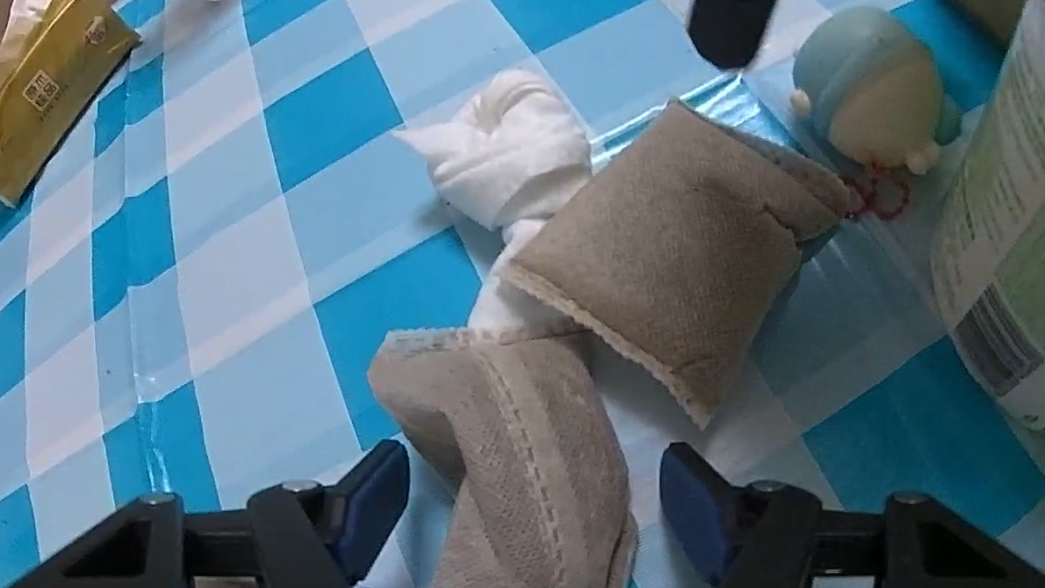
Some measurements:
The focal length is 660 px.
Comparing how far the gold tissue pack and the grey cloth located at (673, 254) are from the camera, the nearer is the grey cloth.
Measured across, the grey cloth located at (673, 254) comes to 57 mm.
